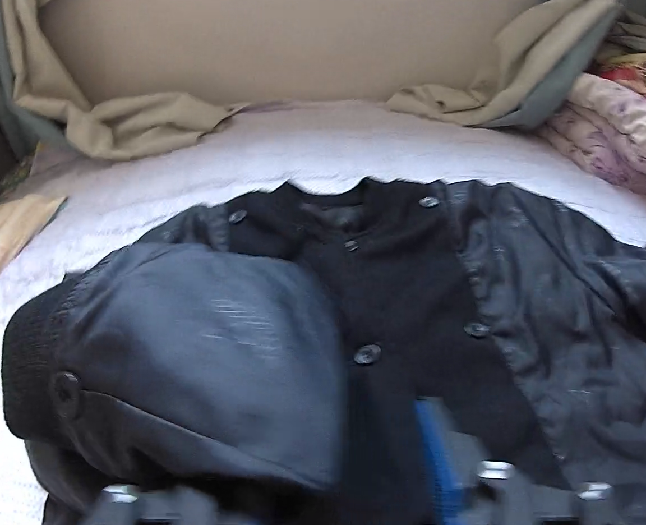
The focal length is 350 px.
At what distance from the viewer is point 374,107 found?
2.460 feet

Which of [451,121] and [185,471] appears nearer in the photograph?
[185,471]

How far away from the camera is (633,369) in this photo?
0.539 ft

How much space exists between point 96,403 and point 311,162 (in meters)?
0.462

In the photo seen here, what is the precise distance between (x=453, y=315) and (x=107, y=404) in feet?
0.750

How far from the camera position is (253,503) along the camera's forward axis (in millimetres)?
64

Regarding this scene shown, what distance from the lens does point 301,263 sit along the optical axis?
11.68 inches

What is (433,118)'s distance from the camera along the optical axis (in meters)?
0.687

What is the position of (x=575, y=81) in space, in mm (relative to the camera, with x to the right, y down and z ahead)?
(489, -401, 492)

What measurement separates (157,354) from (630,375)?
0.279 meters

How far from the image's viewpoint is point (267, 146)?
0.559m

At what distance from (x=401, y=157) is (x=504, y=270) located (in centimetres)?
29.9

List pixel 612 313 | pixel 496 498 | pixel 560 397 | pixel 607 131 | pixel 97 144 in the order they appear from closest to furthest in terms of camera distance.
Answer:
pixel 496 498 < pixel 560 397 < pixel 612 313 < pixel 607 131 < pixel 97 144

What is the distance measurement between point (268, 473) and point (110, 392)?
48mm

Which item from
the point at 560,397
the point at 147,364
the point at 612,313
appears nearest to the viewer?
the point at 147,364

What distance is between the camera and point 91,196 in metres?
0.505

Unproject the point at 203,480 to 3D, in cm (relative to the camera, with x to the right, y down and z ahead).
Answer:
(-3.0, 5.1, 6.7)

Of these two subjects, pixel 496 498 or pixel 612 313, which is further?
pixel 612 313

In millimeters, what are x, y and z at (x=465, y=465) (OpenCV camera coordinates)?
(35, 50, 69)

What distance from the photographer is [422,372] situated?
0.208 meters

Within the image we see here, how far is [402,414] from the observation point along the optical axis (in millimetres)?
185

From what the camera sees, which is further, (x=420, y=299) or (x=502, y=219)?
(x=502, y=219)

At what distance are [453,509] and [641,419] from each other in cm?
20.4
